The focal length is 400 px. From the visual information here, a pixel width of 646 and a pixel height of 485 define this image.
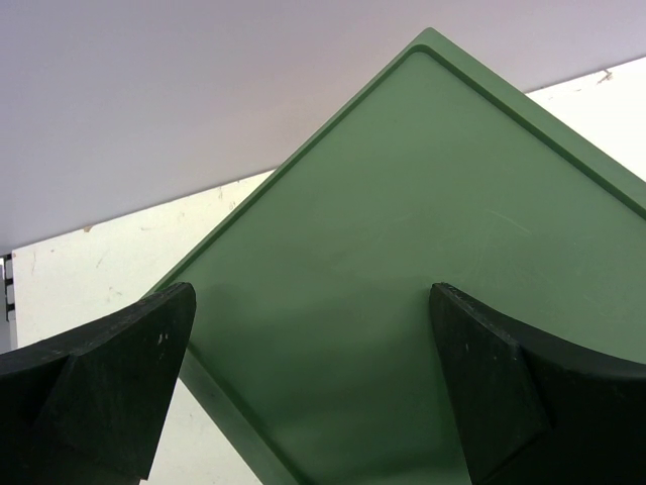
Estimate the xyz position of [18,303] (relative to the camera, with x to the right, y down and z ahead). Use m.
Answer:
(-0.330, 0.060, 0.419)

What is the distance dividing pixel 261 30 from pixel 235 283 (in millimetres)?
165

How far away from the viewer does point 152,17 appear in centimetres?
20.9

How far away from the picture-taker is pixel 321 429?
14.3cm

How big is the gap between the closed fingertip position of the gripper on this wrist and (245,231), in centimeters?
3.6

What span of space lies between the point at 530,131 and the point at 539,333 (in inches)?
3.64

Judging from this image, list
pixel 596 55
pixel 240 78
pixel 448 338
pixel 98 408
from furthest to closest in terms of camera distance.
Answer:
pixel 596 55 → pixel 240 78 → pixel 448 338 → pixel 98 408

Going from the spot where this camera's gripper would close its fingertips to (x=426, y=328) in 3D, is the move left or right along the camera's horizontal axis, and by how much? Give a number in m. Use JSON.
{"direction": "right", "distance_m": 0.043}

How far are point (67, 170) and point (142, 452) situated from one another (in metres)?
0.29

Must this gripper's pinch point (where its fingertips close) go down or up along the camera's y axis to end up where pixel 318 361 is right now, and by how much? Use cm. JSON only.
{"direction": "down", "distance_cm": 2.6}

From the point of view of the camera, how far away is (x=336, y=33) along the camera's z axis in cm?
25.2

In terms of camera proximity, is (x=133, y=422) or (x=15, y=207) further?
(x=15, y=207)

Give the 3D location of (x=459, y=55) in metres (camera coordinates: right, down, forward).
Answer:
(0.055, -0.079, 0.161)

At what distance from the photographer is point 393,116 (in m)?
0.16

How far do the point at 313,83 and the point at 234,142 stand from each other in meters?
0.09

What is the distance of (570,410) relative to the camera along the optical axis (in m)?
0.07

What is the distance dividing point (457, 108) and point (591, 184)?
0.190 ft

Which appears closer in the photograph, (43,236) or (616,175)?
(616,175)

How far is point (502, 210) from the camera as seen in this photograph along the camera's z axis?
0.488ft

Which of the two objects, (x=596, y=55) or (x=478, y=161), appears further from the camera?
(x=596, y=55)

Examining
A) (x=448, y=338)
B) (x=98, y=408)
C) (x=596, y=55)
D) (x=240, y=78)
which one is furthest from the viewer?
(x=596, y=55)

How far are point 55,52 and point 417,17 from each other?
0.710 ft

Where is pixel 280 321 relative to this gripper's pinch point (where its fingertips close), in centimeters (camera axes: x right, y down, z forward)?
(-1.2, 1.2, 0.2)

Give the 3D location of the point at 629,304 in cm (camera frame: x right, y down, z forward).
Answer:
(10.7, 2.0, 13.7)

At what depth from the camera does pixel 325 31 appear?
0.25 meters

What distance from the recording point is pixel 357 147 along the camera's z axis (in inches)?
6.31

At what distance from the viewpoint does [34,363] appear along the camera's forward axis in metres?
0.07
